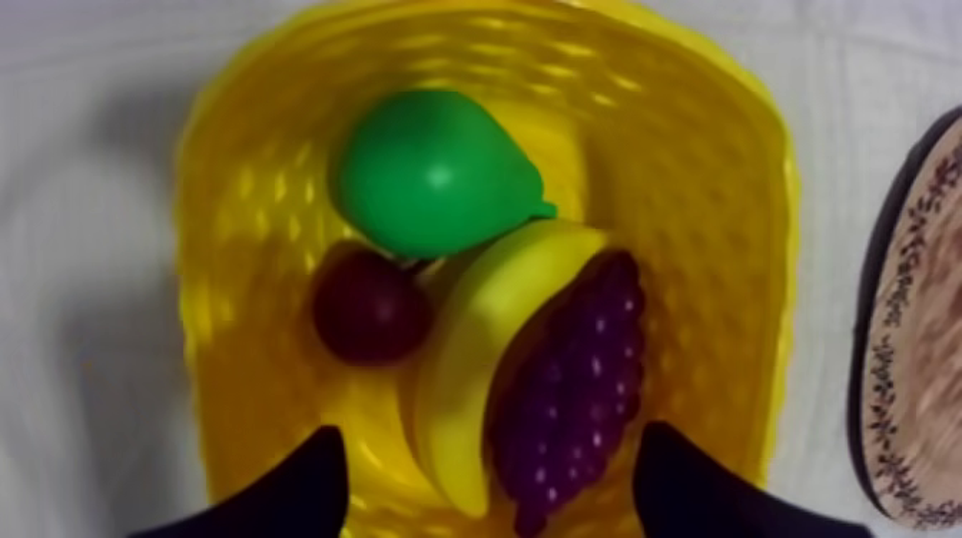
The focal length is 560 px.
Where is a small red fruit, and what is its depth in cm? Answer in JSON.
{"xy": [370, 306], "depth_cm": 21.7}
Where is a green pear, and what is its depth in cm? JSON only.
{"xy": [428, 172], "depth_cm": 19.5}
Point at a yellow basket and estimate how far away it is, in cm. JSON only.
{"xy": [725, 135], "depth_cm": 16.9}
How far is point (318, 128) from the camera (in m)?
0.193
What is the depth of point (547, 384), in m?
0.212
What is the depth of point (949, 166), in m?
0.251
